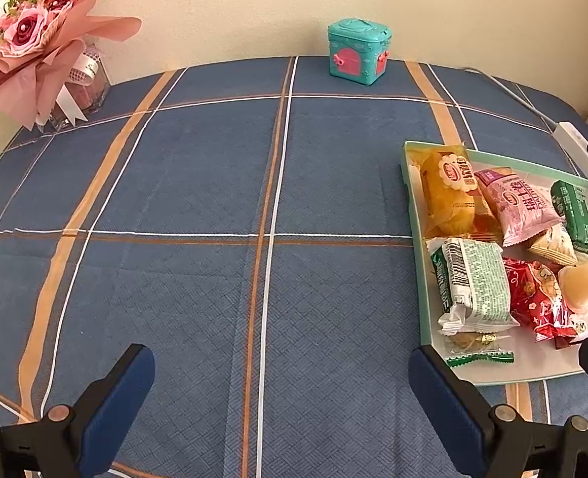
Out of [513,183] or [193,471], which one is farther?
[513,183]

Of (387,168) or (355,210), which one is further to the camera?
(387,168)

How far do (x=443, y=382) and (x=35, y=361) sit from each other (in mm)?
342

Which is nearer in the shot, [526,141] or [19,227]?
[19,227]

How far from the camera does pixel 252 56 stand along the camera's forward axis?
19.22 inches

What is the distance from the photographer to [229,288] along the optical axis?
0.252m

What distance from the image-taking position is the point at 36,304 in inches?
9.73

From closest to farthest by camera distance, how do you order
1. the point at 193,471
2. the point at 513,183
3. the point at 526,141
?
the point at 193,471
the point at 513,183
the point at 526,141

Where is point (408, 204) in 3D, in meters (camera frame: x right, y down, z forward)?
(0.112, -0.035, 0.289)

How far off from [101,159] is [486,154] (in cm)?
48.1

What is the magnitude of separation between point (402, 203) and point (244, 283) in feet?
0.549

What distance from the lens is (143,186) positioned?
1.061 feet

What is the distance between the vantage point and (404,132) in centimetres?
34.5

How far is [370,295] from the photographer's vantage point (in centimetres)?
24.2

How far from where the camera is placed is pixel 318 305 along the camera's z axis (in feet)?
0.789

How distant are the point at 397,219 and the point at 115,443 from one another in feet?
0.895

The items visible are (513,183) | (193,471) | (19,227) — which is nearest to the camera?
(193,471)

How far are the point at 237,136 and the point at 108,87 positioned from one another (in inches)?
14.93

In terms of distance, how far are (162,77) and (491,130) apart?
0.544 m

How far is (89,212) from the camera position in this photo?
1.017 feet

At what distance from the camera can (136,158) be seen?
1.152 ft

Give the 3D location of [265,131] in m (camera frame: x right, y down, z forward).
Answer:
(-0.033, -0.130, 0.357)

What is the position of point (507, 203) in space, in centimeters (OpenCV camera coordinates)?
(17.6, -3.2, 21.2)
